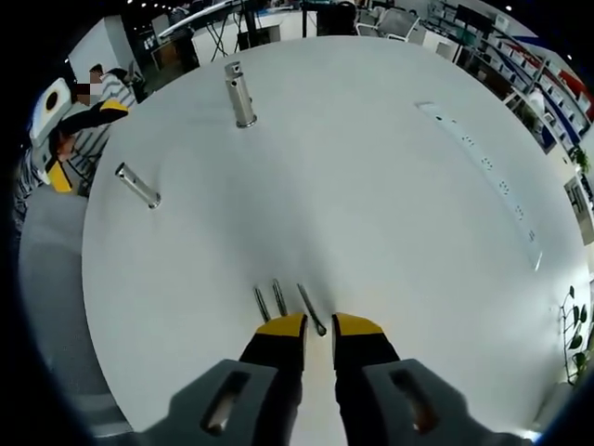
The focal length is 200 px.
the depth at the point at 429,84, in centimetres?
In camera coordinates, the point at 429,84 has a depth of 26.8 cm.
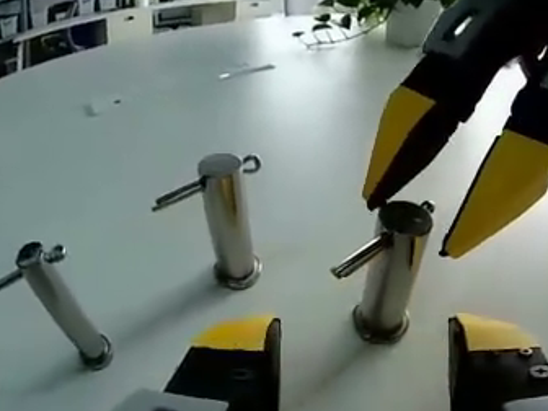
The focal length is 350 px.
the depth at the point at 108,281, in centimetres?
In camera coordinates, the point at 108,281 has a depth of 17.7 cm.
